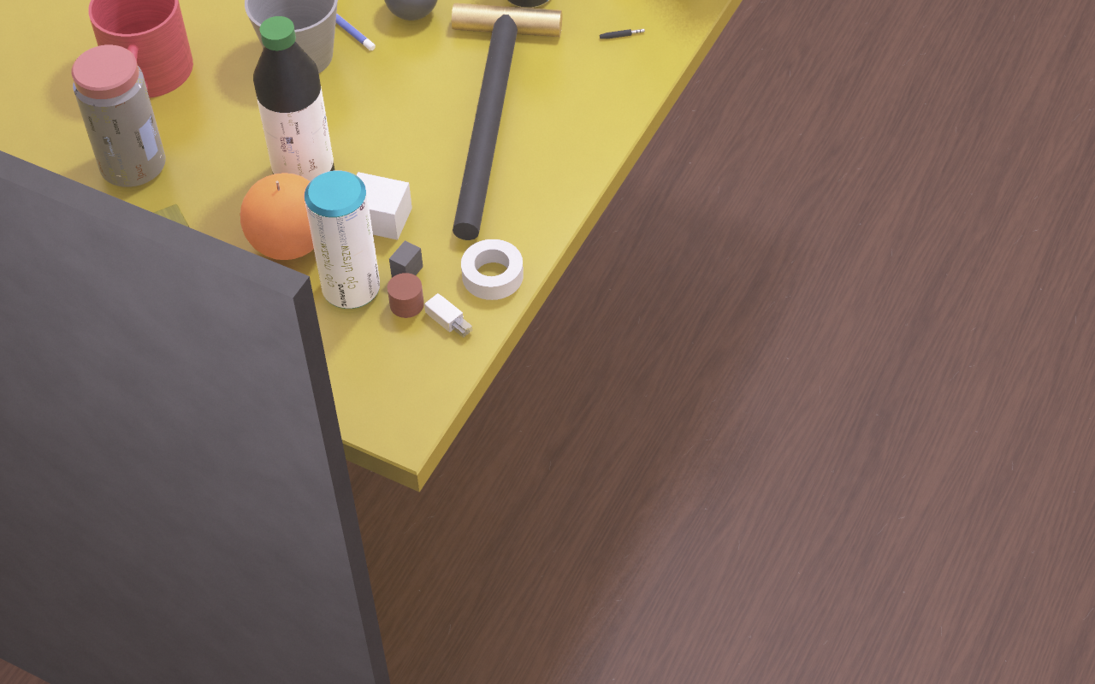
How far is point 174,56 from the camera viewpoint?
177.5 centimetres

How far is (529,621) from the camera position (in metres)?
2.126

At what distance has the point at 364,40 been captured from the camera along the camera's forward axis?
6.006 feet

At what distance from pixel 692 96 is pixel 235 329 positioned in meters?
1.519

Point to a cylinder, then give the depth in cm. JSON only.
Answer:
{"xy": [405, 295], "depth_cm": 160.5}

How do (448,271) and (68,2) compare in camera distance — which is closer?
(448,271)

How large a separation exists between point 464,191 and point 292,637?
0.437 meters

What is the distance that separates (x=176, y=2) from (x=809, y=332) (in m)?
0.991

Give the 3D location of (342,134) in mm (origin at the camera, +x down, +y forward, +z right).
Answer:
(-203, 1761, -200)

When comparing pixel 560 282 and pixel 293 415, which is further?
pixel 560 282

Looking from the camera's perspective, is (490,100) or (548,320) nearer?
(490,100)

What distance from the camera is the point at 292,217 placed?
5.291ft

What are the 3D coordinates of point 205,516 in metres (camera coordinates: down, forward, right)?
(0.145, 1.494, -0.283)

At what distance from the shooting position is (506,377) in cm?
234.0

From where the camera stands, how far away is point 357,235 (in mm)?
1553

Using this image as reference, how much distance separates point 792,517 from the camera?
2.204m

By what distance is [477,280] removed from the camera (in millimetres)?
1623

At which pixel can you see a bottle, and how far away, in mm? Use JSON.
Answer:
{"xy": [291, 103], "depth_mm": 1616}

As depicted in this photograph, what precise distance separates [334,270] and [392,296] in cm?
5.8
